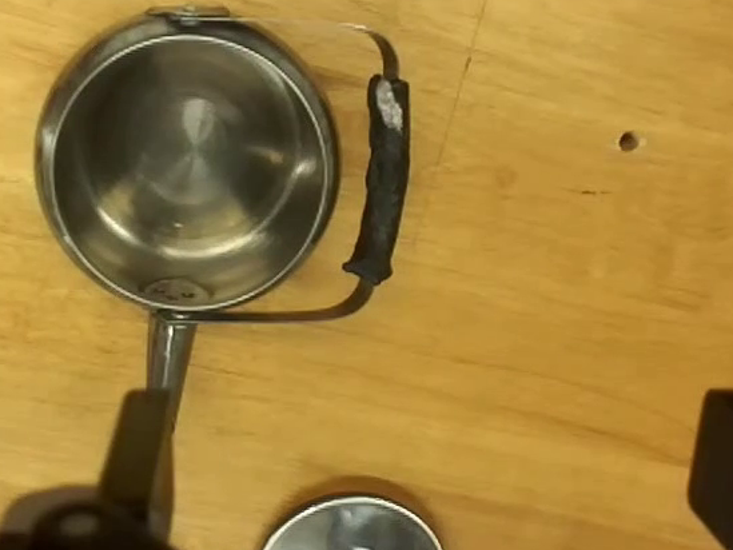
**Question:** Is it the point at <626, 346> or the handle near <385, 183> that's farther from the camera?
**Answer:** The point at <626, 346> sits farther back.

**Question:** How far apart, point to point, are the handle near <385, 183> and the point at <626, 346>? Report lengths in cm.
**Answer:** About 17.5 centimeters apart.

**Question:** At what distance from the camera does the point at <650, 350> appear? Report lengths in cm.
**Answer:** Estimated at 47.3 centimeters.

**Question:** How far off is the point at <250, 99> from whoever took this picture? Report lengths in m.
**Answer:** I'd estimate 0.383 meters.

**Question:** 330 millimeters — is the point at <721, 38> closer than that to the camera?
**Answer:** no

